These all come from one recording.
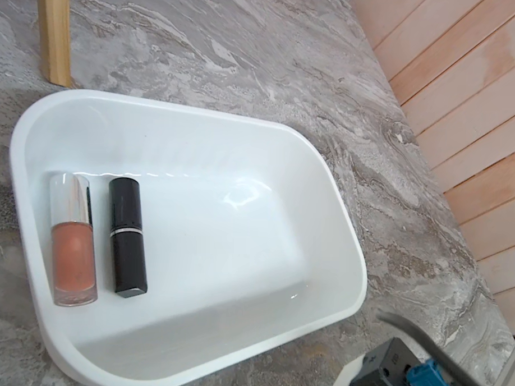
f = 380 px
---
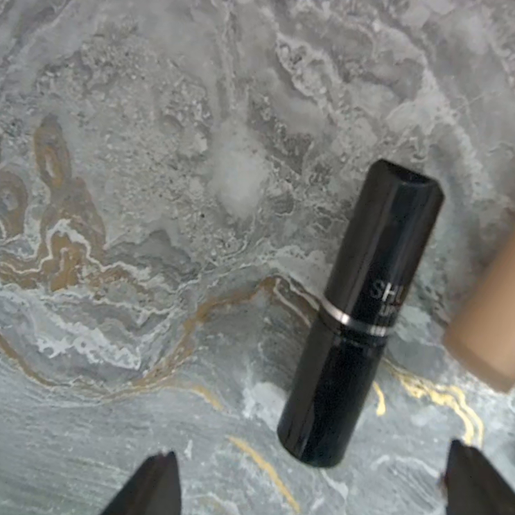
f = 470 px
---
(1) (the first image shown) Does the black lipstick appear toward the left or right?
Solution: left
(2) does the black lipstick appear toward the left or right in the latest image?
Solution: right
